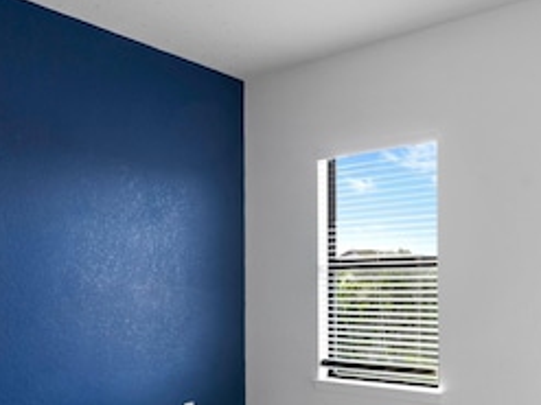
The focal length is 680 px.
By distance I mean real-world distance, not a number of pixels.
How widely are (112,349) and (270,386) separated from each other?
1196mm

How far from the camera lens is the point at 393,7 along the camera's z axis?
12.3 feet

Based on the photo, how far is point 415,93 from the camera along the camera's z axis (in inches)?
160

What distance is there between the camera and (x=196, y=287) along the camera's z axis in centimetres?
451

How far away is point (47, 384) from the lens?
12.0 feet

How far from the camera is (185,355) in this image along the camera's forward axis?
4.39 meters

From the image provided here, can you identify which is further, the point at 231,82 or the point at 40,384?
the point at 231,82

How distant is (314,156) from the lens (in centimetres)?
454

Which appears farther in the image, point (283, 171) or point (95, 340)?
point (283, 171)

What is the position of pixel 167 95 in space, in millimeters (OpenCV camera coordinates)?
(-647, -667, 4490)

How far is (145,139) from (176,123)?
28cm

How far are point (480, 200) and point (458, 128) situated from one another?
436 millimetres

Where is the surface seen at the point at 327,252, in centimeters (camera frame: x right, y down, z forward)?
(39, 35, 451)

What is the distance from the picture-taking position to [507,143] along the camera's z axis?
3.62 m

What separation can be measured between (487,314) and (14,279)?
252 centimetres

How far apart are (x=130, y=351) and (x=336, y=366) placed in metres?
1.32

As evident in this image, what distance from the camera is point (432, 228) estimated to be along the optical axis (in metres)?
3.95

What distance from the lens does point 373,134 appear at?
13.9 feet

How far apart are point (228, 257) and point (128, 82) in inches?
52.6

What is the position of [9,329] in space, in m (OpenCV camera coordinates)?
(-1.34, 0.67, 3.54)

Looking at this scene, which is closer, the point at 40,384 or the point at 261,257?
the point at 40,384
